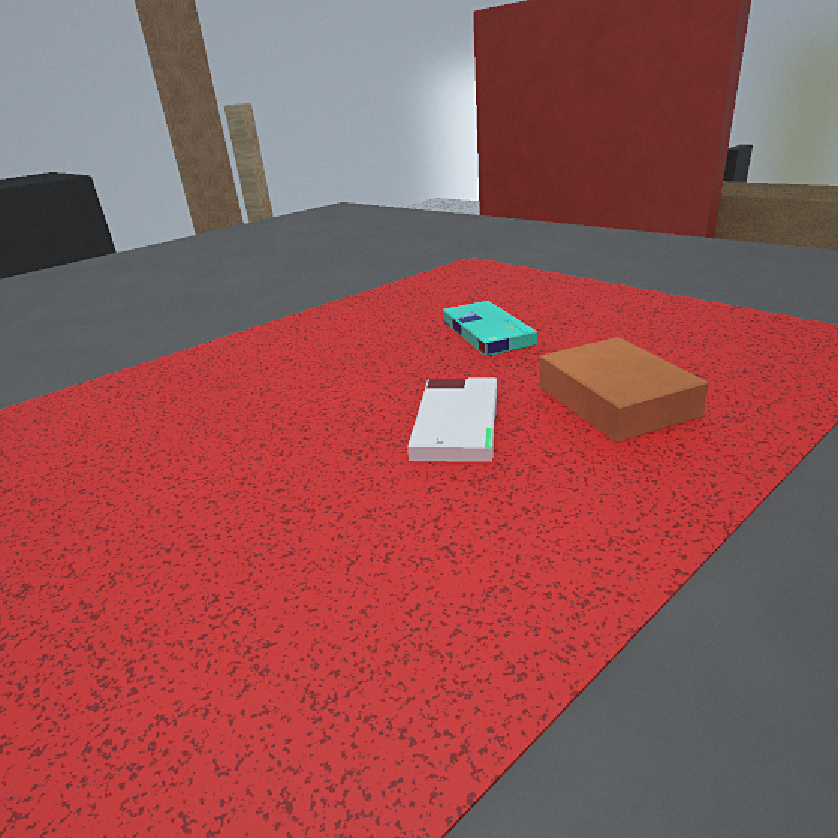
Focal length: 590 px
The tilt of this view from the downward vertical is 61°.
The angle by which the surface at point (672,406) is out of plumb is 0°.
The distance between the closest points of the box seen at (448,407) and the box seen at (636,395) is 20 mm.
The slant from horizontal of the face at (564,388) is 90°.
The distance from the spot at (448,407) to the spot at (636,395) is 77 mm.
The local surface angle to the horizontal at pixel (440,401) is 0°.
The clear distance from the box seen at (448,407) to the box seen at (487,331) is 42 mm.
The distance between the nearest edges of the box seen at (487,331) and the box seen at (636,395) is 46 mm.
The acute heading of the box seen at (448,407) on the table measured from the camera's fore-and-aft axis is 11°.
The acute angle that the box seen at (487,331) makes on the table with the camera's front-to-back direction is 17°.
